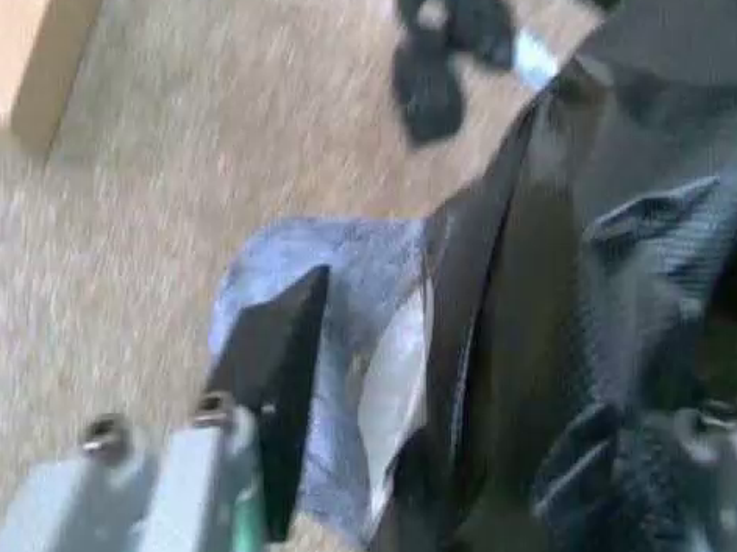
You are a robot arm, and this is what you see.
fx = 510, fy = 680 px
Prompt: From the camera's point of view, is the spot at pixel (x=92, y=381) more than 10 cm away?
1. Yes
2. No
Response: 1

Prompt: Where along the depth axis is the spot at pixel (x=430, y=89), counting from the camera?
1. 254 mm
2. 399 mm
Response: 2

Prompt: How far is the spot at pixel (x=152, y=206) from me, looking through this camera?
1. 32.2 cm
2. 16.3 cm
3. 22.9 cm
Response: 1

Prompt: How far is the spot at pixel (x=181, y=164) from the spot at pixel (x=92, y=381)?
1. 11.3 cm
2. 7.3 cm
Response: 1

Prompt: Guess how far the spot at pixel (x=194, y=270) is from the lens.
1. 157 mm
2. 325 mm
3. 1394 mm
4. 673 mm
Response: 2

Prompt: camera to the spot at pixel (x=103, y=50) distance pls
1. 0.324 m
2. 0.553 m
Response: 1

